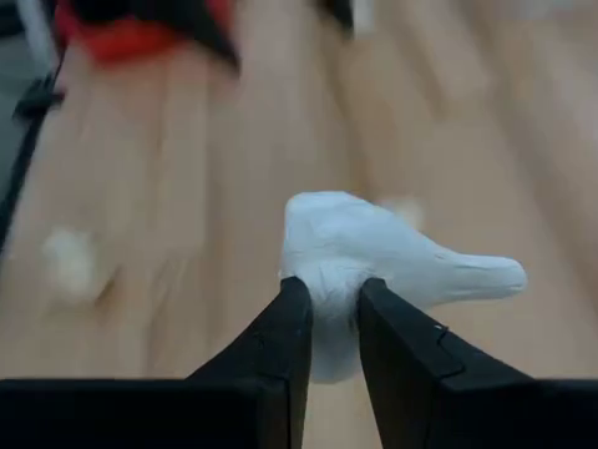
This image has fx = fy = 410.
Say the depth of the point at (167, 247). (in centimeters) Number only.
33
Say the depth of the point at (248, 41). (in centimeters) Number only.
47
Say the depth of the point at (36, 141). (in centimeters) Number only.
44
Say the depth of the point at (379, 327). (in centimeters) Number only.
8
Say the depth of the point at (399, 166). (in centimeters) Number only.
33
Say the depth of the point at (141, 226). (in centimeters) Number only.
35
